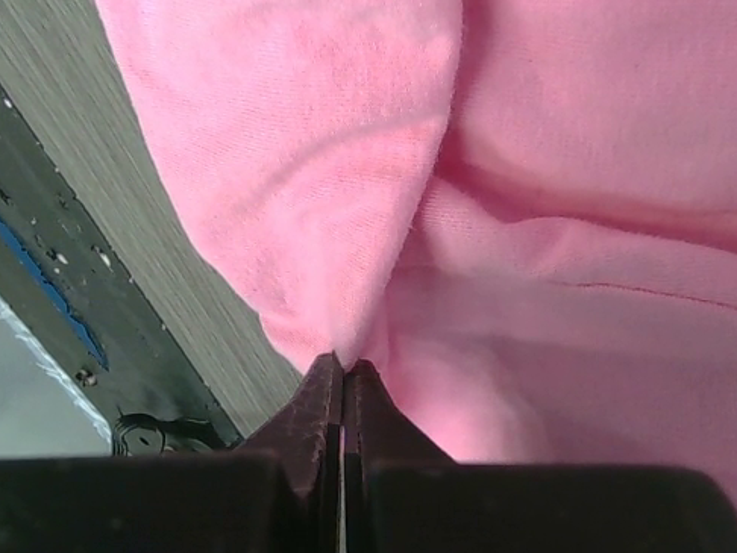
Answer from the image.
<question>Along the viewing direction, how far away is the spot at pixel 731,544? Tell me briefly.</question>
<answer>3.2 cm or so.</answer>
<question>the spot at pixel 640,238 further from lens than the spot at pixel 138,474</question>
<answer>Yes.</answer>
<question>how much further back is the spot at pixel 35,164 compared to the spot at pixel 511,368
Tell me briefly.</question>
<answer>Something like 6.0 cm.</answer>
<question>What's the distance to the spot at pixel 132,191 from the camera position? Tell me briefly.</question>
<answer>18.2 cm from the camera.</answer>
